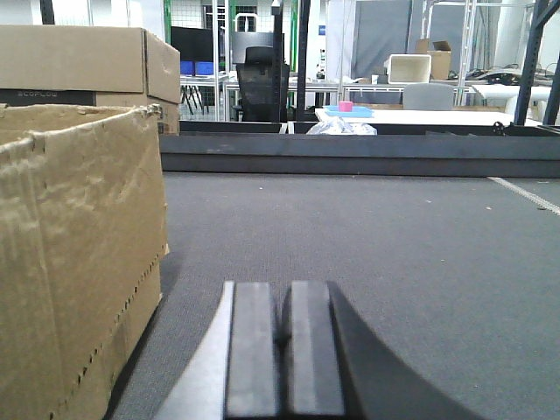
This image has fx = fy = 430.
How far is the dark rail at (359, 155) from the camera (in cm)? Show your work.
True span ≈ 8.0 cm
Edges: (359, 174), (360, 136)
Span in pixels = √((360 − 359)² + (174 − 136)²) = 38 px
Depth = focal length × true span / span in pixels = 430 × 8.0 / 38 = 90.5 cm
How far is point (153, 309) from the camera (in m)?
0.436
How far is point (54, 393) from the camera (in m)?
0.233
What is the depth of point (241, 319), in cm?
9.4
